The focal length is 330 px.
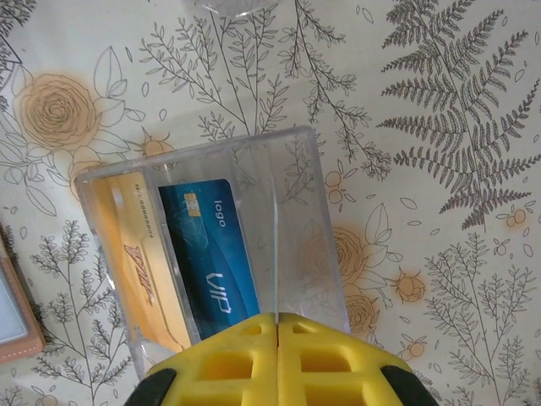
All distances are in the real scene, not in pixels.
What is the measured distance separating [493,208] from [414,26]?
0.397 feet

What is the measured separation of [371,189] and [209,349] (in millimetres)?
152

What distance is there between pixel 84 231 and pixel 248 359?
0.504 feet

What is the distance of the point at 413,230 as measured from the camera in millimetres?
204

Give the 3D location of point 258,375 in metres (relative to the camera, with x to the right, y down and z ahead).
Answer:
(-0.003, 0.032, 0.060)

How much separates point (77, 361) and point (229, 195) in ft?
0.510

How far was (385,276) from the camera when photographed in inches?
8.19

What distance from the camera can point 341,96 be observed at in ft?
0.611

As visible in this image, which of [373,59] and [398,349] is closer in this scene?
[373,59]

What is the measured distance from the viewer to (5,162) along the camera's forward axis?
175mm

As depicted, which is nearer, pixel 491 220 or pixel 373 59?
pixel 373 59

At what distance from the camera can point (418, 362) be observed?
0.727ft

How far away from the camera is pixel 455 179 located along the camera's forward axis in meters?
0.201

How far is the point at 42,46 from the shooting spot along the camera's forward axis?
0.548 ft

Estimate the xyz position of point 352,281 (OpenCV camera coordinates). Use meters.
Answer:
(0.050, 0.049, 0.206)

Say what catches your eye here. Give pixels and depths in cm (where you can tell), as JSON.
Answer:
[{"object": "thin rectangular orange-tan card", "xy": [136, 265], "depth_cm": 16.6}, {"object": "clear plastic tray", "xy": [196, 157]}, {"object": "thin rectangular blue card", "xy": [207, 255], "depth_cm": 14.8}, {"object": "floral-patterned counter", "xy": [439, 169], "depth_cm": 19.9}]

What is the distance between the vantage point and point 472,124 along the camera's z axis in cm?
19.6
